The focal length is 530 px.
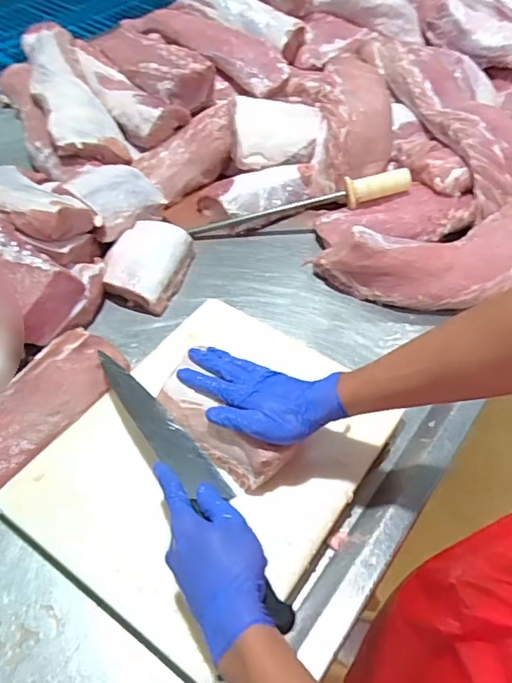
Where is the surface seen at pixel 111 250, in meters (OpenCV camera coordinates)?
(-0.214, -0.135, 0.790)

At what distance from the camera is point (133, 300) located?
0.77m

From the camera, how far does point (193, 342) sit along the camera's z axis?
707 millimetres

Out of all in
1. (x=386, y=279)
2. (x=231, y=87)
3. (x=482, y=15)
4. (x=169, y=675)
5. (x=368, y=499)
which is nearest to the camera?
(x=169, y=675)

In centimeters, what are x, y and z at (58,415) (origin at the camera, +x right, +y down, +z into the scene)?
(-22.8, 8.5, 61.6)

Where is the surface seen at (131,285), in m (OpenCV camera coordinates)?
(-0.175, -0.079, 0.750)

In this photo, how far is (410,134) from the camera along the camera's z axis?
3.001 feet

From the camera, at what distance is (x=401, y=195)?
0.85 meters

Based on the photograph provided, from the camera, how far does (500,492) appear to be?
152.8 cm

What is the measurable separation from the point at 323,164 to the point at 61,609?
2.419 ft

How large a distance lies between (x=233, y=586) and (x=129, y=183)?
25.21 inches

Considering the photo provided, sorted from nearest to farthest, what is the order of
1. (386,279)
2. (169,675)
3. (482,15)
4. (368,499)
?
(169,675)
(368,499)
(386,279)
(482,15)

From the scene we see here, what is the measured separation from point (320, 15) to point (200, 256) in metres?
0.62

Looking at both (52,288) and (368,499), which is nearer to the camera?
(368,499)

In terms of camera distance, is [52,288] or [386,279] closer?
[52,288]

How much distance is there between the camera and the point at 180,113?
939 millimetres

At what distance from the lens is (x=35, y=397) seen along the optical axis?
0.62 m

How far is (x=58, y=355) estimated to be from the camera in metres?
0.66

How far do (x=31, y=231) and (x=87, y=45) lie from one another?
0.54 metres

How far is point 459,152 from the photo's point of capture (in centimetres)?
86.4

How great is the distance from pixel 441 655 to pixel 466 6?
118.4 centimetres

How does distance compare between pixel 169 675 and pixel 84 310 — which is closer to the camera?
pixel 169 675

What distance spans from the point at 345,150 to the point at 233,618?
74.4cm
